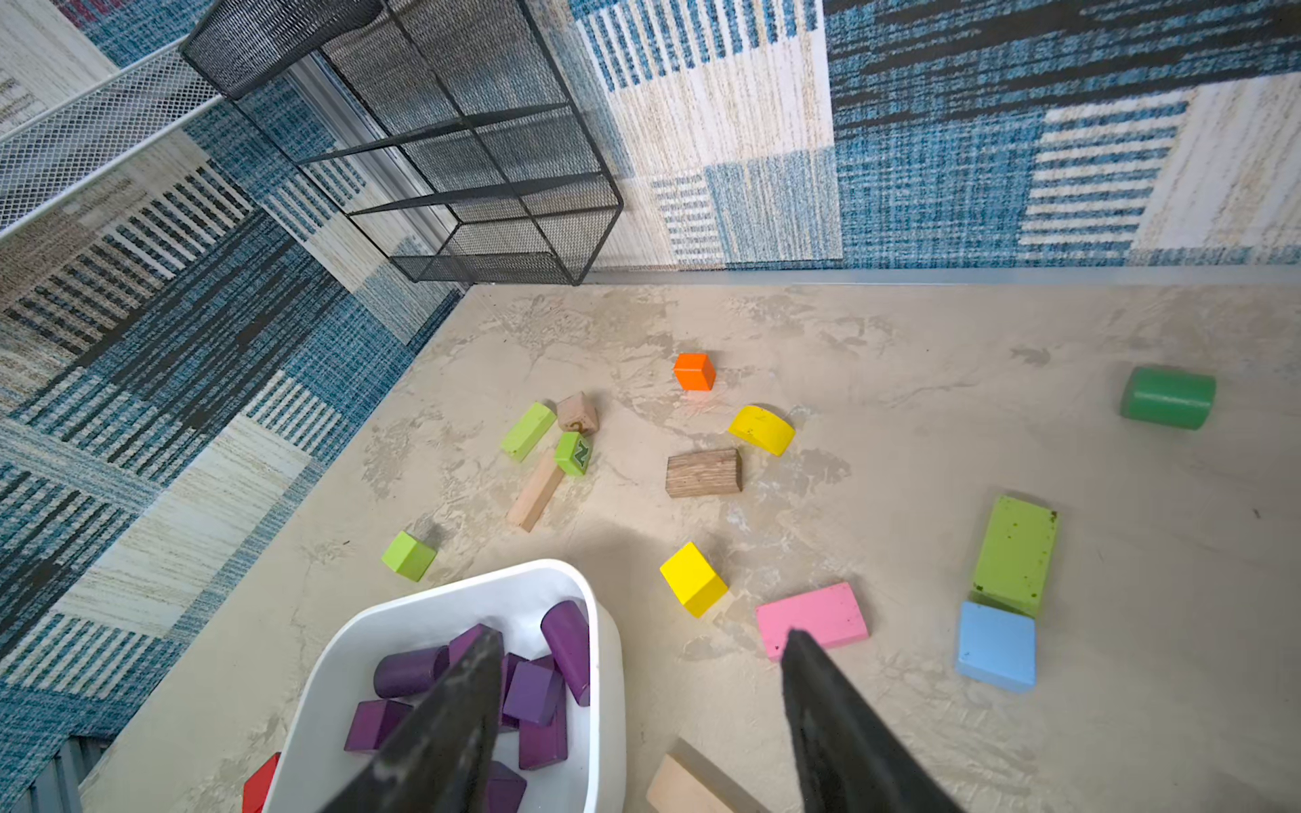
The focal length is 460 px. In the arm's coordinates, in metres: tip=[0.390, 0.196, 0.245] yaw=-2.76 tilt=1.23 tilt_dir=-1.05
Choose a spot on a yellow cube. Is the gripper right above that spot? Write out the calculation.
Yellow cube: at (693, 580)
Going straight down, the gripper lands at: (807, 782)
Gap right in the image ≈ -0.047 m
Gap up in the image ≈ 0.101 m
Image right, in the arm's axes = (cos(yaw), sin(yaw)) = (cos(-2.76), sin(-2.76)) = (-0.928, -0.372)
Image up, in the arm's axes = (-sin(yaw), cos(yaw)) = (0.372, -0.928)
Move = gap right × image right + gap up × image up = -0.047 × (-0.928, -0.372) + 0.101 × (0.372, -0.928) = (0.081, -0.076) m
New position = tip + move = (0.390, 0.196) + (0.081, -0.076) = (0.471, 0.120) m
Distance to move = √(0.081² + (-0.076)²) = 0.111 m
Lined up (within 0.02 m)? 0.111 ≥ 0.02, so no
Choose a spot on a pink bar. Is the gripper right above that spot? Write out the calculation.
Pink bar: at (824, 614)
Going straight down, the gripper lands at: (807, 782)
Gap right in the image ≈ 0.030 m
Gap up in the image ≈ 0.074 m
Image right, in the arm's axes = (cos(yaw), sin(yaw)) = (cos(-2.76), sin(-2.76)) = (-0.928, -0.372)
Image up, in the arm's axes = (-sin(yaw), cos(yaw)) = (0.372, -0.928)
Move = gap right × image right + gap up × image up = 0.030 × (-0.928, -0.372) + 0.074 × (0.372, -0.928) = (0.000, -0.080) m
New position = tip + move = (0.390, 0.196) + (0.000, -0.080) = (0.390, 0.116) m
Distance to move = √(0.000² + (-0.080)²) = 0.080 m
Lined up (within 0.02 m)? 0.080 ≥ 0.02, so no
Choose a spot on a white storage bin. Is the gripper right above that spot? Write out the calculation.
White storage bin: at (503, 599)
Going straight down, the gripper lands at: (807, 782)
Gap right in the image ≈ -0.200 m
Gap up in the image ≈ 0.108 m
Image right, in the arm's axes = (cos(yaw), sin(yaw)) = (cos(-2.76), sin(-2.76)) = (-0.928, -0.372)
Image up, in the arm's axes = (-sin(yaw), cos(yaw)) = (0.372, -0.928)
Move = gap right × image right + gap up × image up = -0.200 × (-0.928, -0.372) + 0.108 × (0.372, -0.928) = (0.226, -0.026) m
New position = tip + move = (0.390, 0.196) + (0.226, -0.026) = (0.616, 0.170) m
Distance to move = √(0.226² + (-0.026)²) = 0.227 m
Lined up (within 0.02 m)? 0.227 ≥ 0.02, so no
